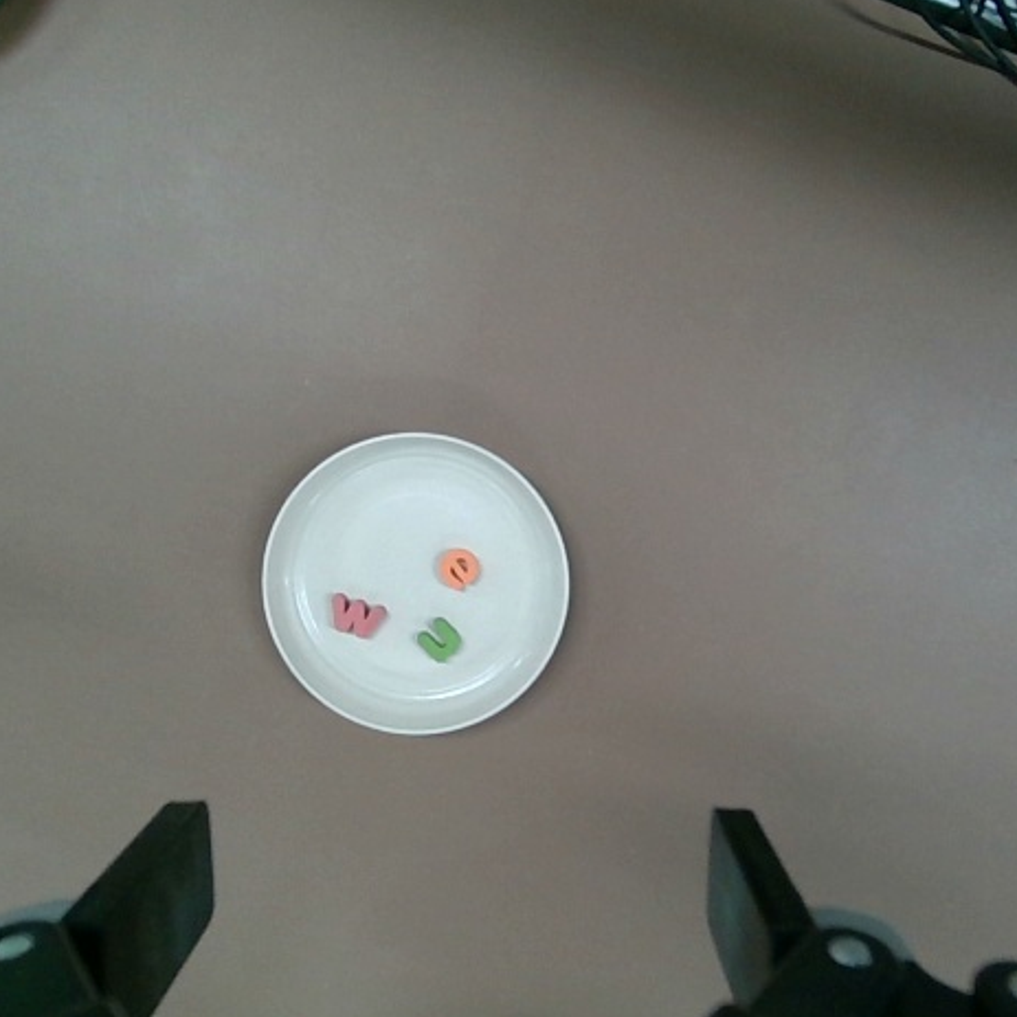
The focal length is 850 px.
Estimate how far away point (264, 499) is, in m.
0.571
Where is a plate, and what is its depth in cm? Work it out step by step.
Position in the image: (394, 504)
Endpoints: (262, 583), (567, 583)
Span in pixels = 567 - 262 = 305 px
Actual span ≈ 19.9 cm
Distance from the camera = focal length · actual span / span in pixels = 850 · 19.9 / 305 = 55.5 cm
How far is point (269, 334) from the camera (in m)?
0.561
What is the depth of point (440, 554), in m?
0.569
